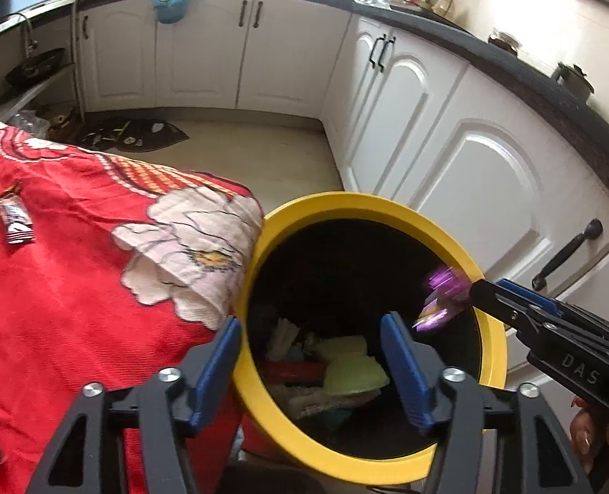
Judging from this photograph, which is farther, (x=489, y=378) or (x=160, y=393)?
(x=489, y=378)

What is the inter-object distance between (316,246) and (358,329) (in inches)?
6.58

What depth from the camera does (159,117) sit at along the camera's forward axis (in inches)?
45.30

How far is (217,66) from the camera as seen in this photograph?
1003 mm

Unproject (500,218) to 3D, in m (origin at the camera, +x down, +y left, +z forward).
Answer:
(-0.044, -0.285, 0.330)

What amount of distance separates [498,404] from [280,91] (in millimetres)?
1357

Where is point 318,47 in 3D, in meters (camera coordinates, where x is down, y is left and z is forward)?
(-0.874, -0.059, 0.982)

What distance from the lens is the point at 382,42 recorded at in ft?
2.144

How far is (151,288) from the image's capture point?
0.408ft

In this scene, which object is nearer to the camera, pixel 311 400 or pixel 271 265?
pixel 271 265

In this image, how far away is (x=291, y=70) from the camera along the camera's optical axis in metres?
1.071

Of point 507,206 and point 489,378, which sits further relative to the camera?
point 507,206

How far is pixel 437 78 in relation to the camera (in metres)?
0.452

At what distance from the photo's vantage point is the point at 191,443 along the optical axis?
0.094 meters

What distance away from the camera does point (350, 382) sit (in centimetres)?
30.9

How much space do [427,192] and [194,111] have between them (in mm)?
1170

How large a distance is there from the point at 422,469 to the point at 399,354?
0.427 ft

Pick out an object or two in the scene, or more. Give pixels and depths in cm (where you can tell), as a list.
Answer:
- yellow-rimmed bin [495, 341]: 21.5 cm
- dark candy-bar wrapper [15, 218]
- purple foil wrapper [442, 302]
